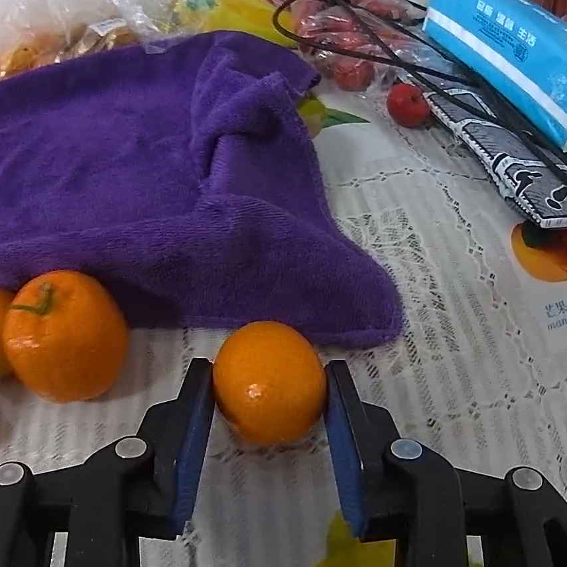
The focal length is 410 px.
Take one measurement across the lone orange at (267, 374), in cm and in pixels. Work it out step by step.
Actual size ≈ 3.6 cm
Opposite edges: (257, 322), (282, 446)
Size in pixels = √((282 - 257)² + (446 - 322)²) = 126 px
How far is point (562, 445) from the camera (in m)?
0.103
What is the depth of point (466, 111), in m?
0.212
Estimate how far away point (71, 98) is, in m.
0.266
